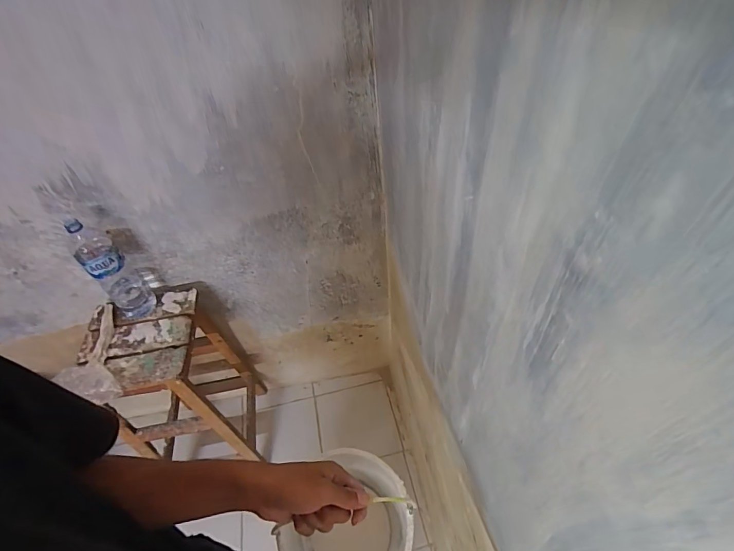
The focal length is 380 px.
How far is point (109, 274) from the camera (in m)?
0.94
